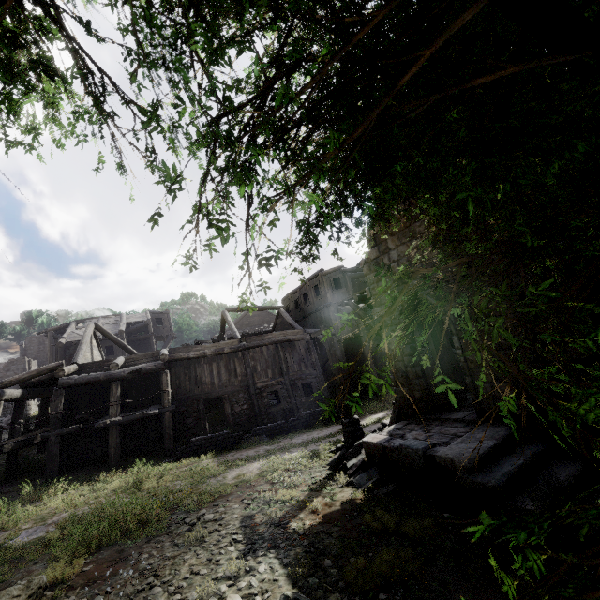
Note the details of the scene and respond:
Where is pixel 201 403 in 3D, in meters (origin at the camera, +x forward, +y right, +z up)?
(17.78, -5.86, -6.14)

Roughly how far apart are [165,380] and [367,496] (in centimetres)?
1189

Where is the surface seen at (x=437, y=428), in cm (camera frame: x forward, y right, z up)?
(859, 393, -369)

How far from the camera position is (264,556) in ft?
18.7

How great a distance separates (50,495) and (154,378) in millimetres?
7367

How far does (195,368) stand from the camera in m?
18.4

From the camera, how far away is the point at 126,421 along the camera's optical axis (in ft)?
47.3

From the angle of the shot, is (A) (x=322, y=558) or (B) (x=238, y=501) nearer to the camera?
(A) (x=322, y=558)

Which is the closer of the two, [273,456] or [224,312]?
[273,456]

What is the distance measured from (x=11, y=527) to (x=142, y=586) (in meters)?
6.21

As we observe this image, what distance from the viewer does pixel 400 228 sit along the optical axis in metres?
9.90

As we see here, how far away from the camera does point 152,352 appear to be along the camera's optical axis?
58.2 feet

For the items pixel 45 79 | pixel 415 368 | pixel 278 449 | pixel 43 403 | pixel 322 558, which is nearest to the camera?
pixel 45 79

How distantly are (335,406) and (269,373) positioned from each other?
601 centimetres

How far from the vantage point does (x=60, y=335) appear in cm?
3481

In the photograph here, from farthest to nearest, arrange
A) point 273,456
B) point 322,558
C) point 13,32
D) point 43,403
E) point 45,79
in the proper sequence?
point 43,403 → point 273,456 → point 322,558 → point 45,79 → point 13,32

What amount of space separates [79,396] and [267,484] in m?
12.6

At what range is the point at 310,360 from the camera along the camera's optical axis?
69.6ft

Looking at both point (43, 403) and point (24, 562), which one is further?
point (43, 403)

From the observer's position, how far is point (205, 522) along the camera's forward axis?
24.2ft

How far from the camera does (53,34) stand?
105cm

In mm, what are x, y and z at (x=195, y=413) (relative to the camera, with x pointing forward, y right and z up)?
(17578, -6125, -6674)

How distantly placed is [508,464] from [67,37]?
28.2ft
